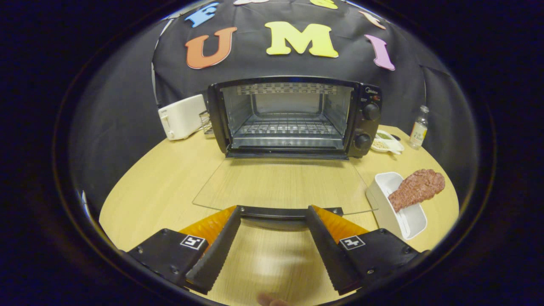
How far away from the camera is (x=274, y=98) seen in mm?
429

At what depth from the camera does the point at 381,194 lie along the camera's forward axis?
15.1 cm

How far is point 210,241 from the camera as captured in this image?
70 millimetres

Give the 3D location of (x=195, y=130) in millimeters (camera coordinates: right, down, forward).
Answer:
(-333, -119, 486)

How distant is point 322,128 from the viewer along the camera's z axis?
341mm

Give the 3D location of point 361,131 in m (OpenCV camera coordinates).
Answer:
(0.172, -0.054, 0.233)

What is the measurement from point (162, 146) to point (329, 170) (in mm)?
604

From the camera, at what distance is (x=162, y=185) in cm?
23.5

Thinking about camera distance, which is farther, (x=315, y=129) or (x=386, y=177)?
(x=315, y=129)

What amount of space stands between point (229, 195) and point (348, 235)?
0.667 ft

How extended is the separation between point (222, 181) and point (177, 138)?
356 millimetres

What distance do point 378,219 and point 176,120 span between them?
2.099ft

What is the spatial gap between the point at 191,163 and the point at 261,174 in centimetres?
20.0

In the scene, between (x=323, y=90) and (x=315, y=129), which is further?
(x=315, y=129)

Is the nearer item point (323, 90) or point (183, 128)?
point (323, 90)

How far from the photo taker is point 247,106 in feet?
1.246

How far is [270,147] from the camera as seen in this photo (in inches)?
11.60

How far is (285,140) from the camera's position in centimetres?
30.7

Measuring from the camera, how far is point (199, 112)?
1.650 feet

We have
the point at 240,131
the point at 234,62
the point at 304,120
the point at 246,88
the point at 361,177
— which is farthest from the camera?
the point at 234,62

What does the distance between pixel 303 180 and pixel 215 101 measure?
243 millimetres

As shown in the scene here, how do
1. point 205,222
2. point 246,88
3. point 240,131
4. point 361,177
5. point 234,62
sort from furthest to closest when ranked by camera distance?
point 234,62 → point 240,131 → point 246,88 → point 361,177 → point 205,222

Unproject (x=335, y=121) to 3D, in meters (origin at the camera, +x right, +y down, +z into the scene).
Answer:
(0.148, -0.097, 0.307)
